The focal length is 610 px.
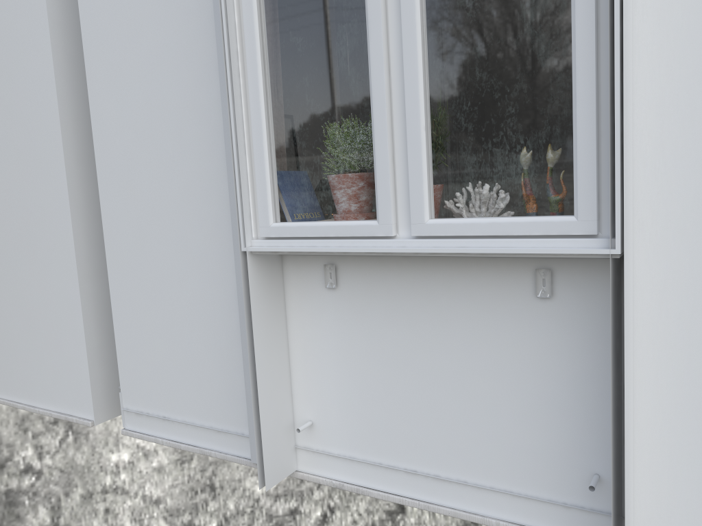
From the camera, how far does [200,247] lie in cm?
222

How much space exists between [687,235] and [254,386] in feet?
4.30

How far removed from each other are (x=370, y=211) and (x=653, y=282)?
735 mm

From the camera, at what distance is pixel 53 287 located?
2736 mm

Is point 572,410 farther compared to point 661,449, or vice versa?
point 572,410

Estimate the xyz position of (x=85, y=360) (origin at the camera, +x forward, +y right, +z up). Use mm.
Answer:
(2685, -1173, -441)

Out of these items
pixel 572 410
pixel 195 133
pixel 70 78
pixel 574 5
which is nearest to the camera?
pixel 574 5

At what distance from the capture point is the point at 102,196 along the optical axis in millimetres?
2471

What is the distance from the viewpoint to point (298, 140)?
1.79 meters

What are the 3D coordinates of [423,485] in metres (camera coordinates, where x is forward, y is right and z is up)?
(1.87, 0.22, -0.69)

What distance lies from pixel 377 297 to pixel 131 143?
1.19 m

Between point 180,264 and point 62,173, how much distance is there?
766 millimetres

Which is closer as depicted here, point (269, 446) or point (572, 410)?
point (572, 410)

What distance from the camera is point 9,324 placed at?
2.97 meters

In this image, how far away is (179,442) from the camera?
242 centimetres

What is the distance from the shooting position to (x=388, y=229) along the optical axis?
5.42ft

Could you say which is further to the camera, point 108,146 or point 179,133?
point 108,146

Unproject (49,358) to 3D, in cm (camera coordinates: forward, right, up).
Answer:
(283, -140, -45)

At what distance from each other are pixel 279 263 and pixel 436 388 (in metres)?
0.65

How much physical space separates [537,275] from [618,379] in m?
0.32

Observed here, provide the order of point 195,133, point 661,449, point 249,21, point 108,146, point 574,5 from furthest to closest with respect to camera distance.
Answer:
point 108,146, point 195,133, point 249,21, point 661,449, point 574,5

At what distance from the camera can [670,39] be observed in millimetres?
1345

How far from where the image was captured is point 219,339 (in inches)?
88.1
